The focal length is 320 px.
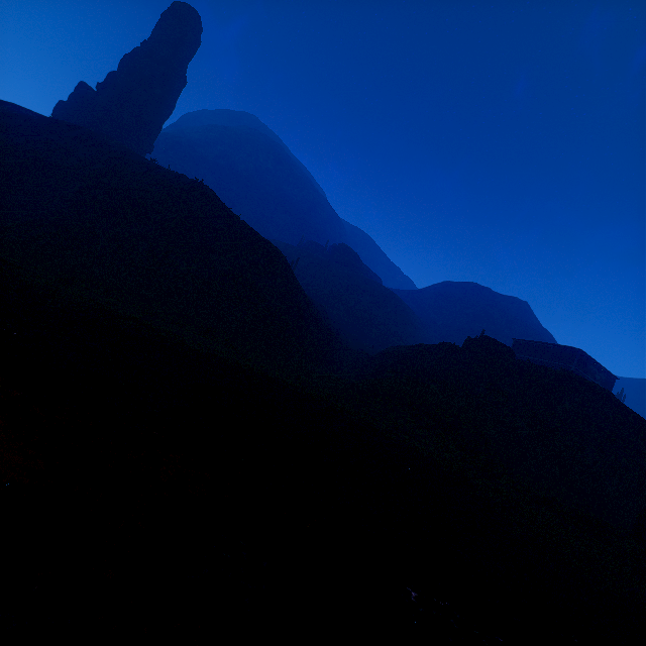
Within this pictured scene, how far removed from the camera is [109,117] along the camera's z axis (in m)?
45.6

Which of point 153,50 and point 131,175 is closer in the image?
point 131,175

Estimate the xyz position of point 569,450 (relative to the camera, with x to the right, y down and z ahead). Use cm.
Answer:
(1509, 781, 1975)

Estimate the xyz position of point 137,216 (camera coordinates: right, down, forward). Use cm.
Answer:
(-1453, -836, 2534)

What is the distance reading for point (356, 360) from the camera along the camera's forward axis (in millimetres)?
36250

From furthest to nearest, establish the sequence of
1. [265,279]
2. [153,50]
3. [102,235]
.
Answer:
[153,50] > [265,279] > [102,235]

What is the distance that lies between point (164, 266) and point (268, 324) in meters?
8.63

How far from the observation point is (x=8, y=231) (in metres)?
19.8

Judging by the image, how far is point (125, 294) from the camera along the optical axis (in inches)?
707

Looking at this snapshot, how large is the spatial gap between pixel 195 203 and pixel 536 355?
44.0 meters

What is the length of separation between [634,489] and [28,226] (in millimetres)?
40255

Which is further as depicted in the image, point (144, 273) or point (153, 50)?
point (153, 50)

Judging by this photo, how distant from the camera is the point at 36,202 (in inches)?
973

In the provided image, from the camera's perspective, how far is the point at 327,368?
93.5 ft

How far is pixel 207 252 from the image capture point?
25938mm

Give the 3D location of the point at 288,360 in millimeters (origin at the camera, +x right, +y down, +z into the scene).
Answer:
(-2710, 2946, 25141)

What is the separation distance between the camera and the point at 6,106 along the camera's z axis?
34969 millimetres

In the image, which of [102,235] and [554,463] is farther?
[102,235]

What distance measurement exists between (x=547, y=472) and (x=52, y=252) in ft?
103

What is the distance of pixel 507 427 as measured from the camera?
2014 cm

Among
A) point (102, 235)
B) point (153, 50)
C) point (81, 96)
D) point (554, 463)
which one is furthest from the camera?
point (153, 50)

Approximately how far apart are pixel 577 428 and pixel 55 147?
49191mm

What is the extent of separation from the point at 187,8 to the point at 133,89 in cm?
1671
